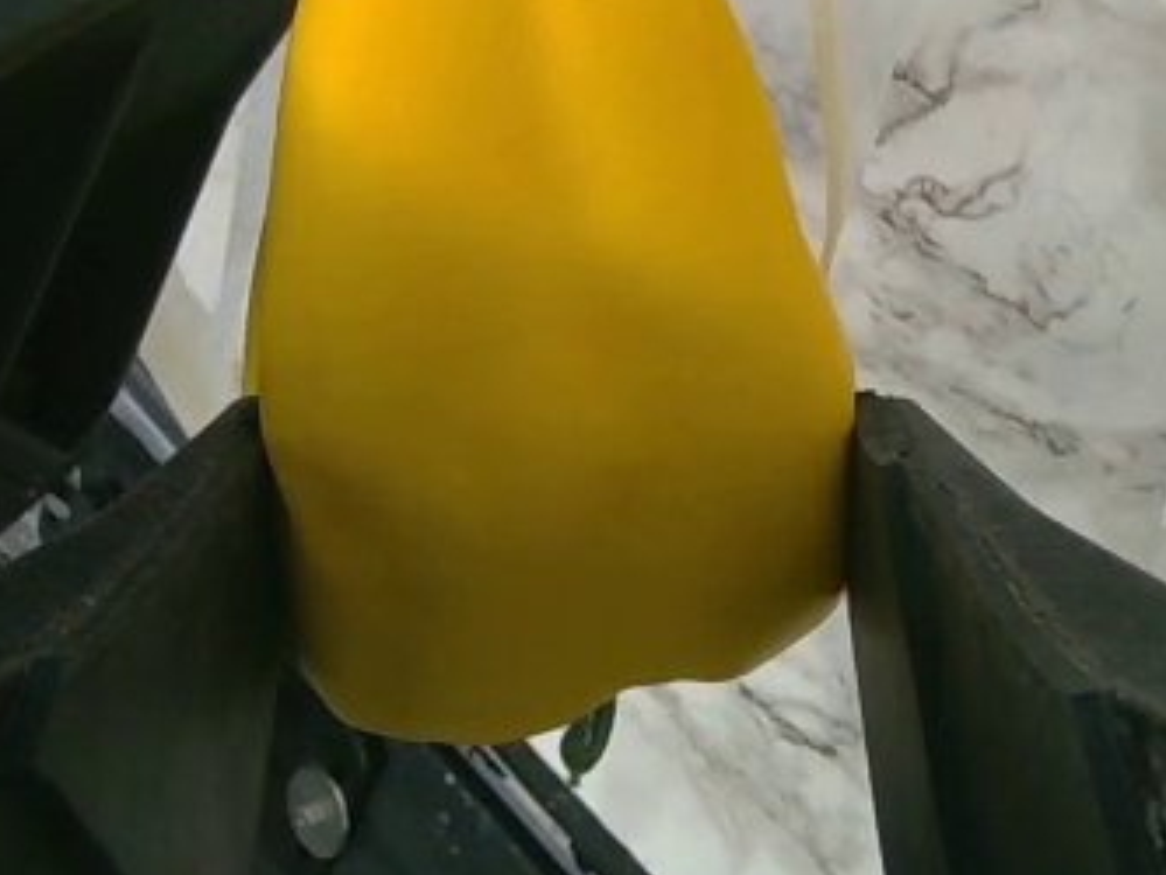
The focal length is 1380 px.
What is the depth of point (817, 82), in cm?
32.8
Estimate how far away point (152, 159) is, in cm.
17.4
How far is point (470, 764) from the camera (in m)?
0.416
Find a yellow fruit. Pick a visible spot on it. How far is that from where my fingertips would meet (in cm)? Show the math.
Where the fingertips would meet: at (597, 431), depth: about 14.9 cm
Yellow fruit: at (551, 362), depth: about 12.6 cm
Ahead = object depth - fingertip depth = 12.6 - 14.9 = -2.3 cm
Right of the fingertips: about -0.3 cm
Down from the fingertips: about -0.9 cm
Distance = sqrt(ahead^2 + right^2 + down^2) = sqrt((-2.3)^2 + (-0.3)^2 + (-0.9)^2) = 2.5 cm
